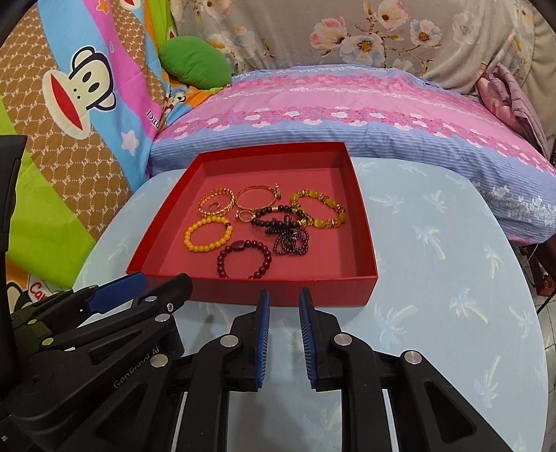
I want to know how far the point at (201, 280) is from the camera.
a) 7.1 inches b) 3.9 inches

a

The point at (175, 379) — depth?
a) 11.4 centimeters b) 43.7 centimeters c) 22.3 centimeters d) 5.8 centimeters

d

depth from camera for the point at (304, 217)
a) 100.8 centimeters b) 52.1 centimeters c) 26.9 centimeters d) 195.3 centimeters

c

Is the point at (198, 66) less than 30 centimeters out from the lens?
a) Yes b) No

b

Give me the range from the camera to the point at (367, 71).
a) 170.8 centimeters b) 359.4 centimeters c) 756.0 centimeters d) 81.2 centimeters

d

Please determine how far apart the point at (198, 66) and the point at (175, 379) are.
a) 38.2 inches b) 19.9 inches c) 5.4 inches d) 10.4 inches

a

